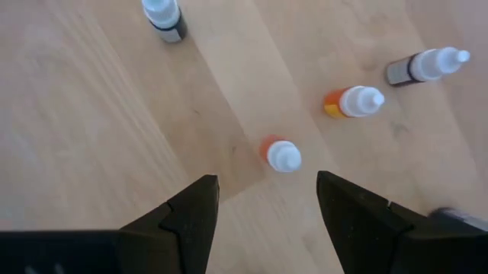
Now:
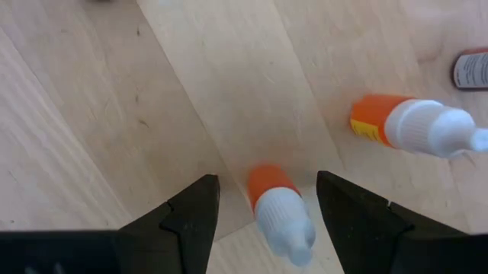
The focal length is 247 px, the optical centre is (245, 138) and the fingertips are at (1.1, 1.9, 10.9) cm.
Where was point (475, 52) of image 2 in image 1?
[397, 61]
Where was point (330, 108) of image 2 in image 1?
[311, 100]
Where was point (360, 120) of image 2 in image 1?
[328, 104]
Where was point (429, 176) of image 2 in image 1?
[383, 143]
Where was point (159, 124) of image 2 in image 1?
[206, 113]
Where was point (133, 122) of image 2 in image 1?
[190, 112]
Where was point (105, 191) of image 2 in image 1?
[171, 157]
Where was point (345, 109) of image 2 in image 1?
[320, 100]
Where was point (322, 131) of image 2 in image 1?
[307, 114]
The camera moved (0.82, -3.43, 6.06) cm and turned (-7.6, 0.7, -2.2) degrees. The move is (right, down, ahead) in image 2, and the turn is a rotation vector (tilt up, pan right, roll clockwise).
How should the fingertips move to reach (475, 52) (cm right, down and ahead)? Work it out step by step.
Match in image 1: (397, 61)
Lens distortion: small
Without the rotation = (397, 61) rotated by (7.6, -0.7, 2.2) degrees = (404, 30)
Disparity in x = 404 - 475 = -71 px
Pixels from centre = 404 - 245 = 159 px
Depth = (focal length * move right - pixels from centre * move ahead) / disparity = (247 * 0.82 - 159 * 6.06) / (-71) = (202.54 - 963.54) / (-71) = -761 / (-71) = 10.7 cm
Right of the camera ≈ 10.1 cm
Down from the camera ≈ -3.8 cm
Offset = (right, down, depth) - fingertips = (10.1, -3.8, 10.7) - (1.1, 1.9, 10.9) = (9.0, -5.7, -0.2) cm
Between the fingers? no
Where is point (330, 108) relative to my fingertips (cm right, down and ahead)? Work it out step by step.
Match in image 1: (311, 100)
Lens distortion: small
Without the rotation = (311, 100) rotated by (7.6, -0.7, 2.2) degrees = (312, 68)
Disparity in y = 68 - 108 = -40 px
Pixels from centre = 68 - 138 = -70 px
Depth = (focal length * move down - pixels from centre * move ahead) / disparity = (247 * (-3.43) - (-70) * 6.06) / (-40) = (-847.21 - (-424.2)) / (-40) = -423.01 / (-40) = 10.6 cm
Right of the camera = (x - centre x) * depth / focal length = (330 - 245) * 10.6 / 247 = 3.6 cm
Down from the camera = (y - centre y) * depth / focal length = (108 - 138) * 10.6 / 247 = -1.3 cm
Offset = (right, down, depth) - fingertips = (3.6, -1.3, 10.6) - (1.1, 1.9, 10.9) = (2.5, -3.2, -0.3) cm
Between the fingers? no
